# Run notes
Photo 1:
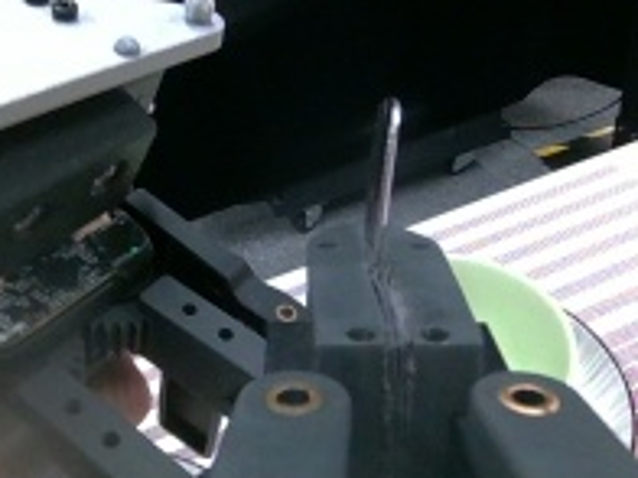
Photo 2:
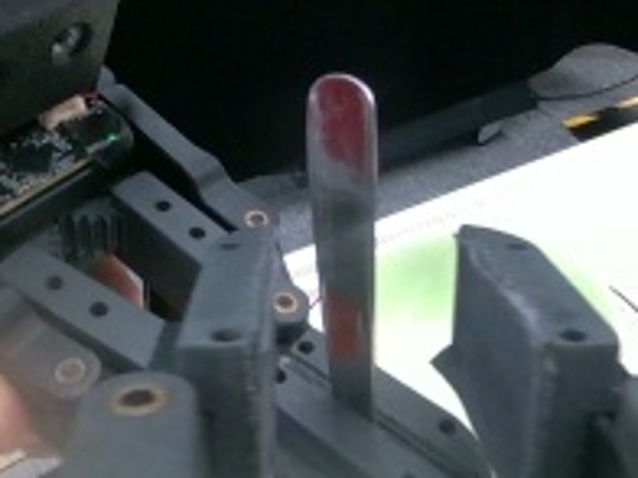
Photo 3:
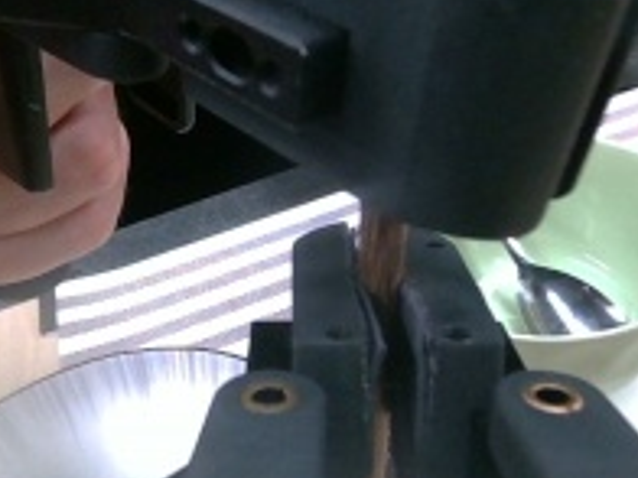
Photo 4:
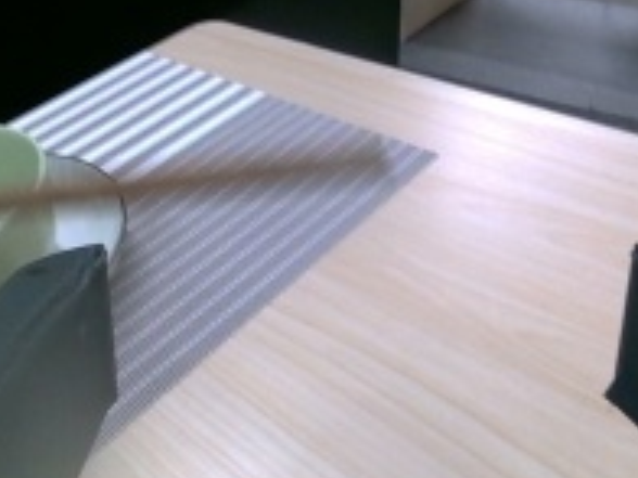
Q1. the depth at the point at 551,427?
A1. 0.9 ft

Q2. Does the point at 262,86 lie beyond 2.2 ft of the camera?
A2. No

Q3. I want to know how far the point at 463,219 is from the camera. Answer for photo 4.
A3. 1.3 ft

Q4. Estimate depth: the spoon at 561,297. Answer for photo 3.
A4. 0.9 ft

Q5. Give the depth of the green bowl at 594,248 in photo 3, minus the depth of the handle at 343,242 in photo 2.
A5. 0.6 ft

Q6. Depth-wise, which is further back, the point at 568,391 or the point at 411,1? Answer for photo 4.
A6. The point at 411,1

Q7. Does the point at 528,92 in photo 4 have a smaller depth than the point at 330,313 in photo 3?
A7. No

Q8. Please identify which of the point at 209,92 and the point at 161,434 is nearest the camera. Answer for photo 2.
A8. The point at 161,434

